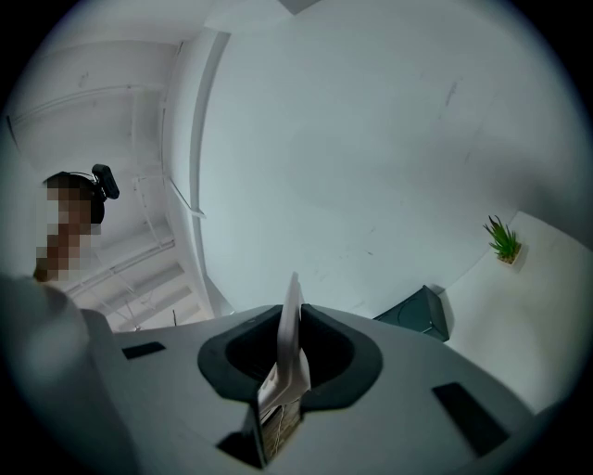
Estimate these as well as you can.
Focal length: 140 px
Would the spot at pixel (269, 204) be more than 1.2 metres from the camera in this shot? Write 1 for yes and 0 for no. 0
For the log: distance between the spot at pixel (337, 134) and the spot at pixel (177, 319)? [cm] It comes to 609.8 centimetres.
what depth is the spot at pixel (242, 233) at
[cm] Roughly 77.4 centimetres.
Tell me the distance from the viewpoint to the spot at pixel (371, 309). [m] Approximately 0.465 metres.
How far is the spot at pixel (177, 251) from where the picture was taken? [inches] The spot at pixel (177, 251) sits about 100.6 inches away.
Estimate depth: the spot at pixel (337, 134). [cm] It's about 33.3 centimetres away.
